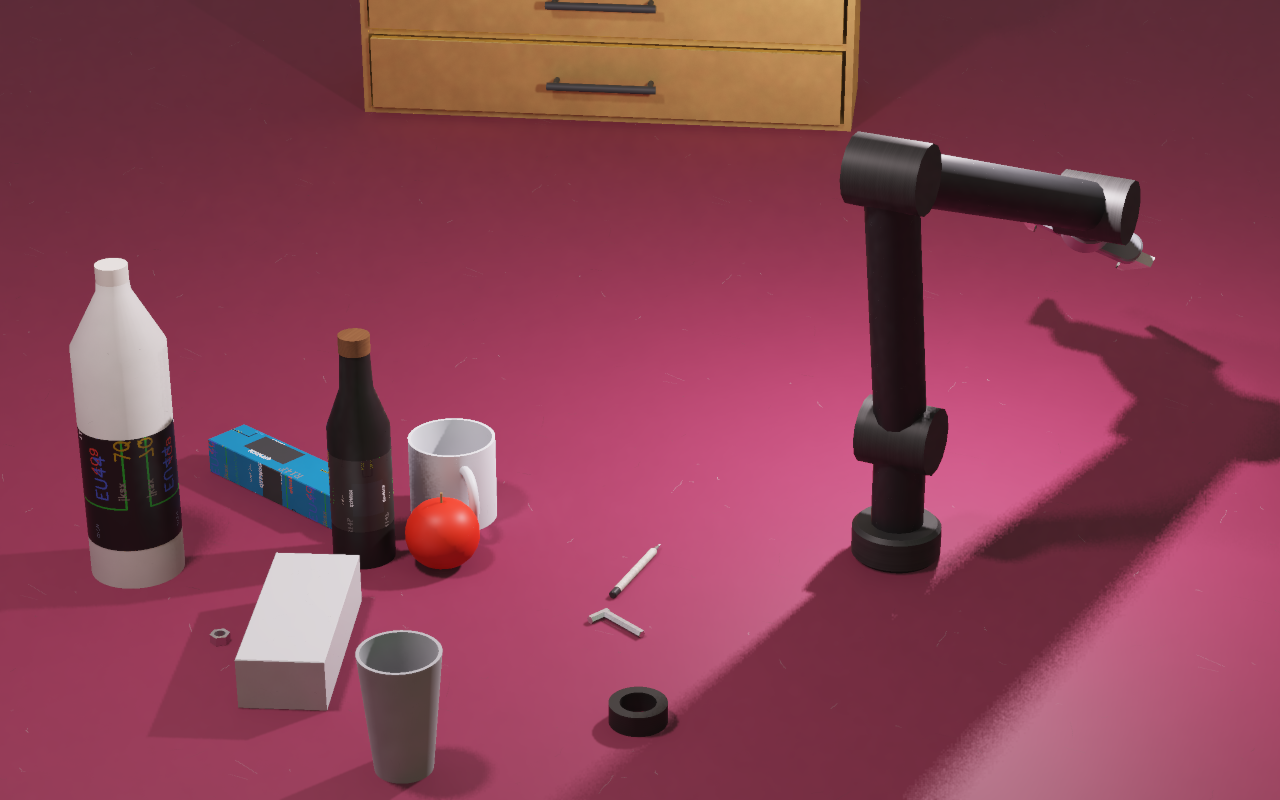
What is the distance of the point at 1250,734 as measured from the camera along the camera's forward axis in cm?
229.5

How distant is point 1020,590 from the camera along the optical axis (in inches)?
99.22

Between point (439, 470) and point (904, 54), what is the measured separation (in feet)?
5.258

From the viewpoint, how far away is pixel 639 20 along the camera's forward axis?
3624 mm

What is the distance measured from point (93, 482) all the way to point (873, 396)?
0.727 metres

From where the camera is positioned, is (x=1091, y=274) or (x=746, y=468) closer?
(x=746, y=468)

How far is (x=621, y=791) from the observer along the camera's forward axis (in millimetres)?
2217

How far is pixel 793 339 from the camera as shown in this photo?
3.040 m

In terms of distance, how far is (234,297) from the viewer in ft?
10.336

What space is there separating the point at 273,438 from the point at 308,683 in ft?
1.528

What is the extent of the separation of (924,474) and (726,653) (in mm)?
263

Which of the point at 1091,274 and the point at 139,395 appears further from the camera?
the point at 1091,274

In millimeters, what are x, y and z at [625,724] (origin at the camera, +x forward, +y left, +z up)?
(2289, 12, -276)

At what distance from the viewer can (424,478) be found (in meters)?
2.603

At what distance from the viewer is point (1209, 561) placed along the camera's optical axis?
2570 millimetres

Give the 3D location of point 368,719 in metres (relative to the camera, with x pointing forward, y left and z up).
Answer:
(2.212, 0.223, -0.263)

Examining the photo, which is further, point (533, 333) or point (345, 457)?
point (533, 333)
